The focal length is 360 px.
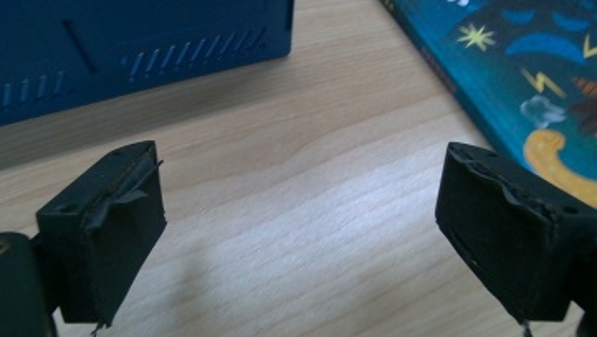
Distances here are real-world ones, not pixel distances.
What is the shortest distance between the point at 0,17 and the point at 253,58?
92 millimetres

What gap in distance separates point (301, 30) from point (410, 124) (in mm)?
72

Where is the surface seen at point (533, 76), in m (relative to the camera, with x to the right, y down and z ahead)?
(0.101, -0.040, 0.160)

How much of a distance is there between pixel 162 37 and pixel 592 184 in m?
0.17

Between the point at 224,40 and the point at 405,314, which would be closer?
the point at 405,314

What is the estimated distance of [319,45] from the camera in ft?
0.57

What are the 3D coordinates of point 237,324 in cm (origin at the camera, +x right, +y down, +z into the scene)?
(-1.9, 4.8, 10.9)

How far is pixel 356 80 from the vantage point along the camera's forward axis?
163 mm

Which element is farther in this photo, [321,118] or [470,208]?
[321,118]

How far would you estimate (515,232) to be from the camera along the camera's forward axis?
0.07m

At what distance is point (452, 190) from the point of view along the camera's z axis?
0.09 meters

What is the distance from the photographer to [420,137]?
0.15 metres

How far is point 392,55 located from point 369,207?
81 mm

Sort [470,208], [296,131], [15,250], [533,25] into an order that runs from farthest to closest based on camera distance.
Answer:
1. [533,25]
2. [296,131]
3. [470,208]
4. [15,250]

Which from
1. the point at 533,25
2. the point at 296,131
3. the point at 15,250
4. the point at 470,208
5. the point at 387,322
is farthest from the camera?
the point at 533,25

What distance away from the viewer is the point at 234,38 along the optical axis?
0.15 m

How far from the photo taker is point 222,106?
151 millimetres

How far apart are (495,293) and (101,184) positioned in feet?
0.28

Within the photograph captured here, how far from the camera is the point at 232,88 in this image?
156mm

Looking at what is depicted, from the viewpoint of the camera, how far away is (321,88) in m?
0.16

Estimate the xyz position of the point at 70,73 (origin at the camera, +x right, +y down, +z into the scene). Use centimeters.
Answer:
(-8.9, -3.7, 13.4)

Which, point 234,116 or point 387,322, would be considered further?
point 234,116

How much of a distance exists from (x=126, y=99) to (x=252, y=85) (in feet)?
0.18
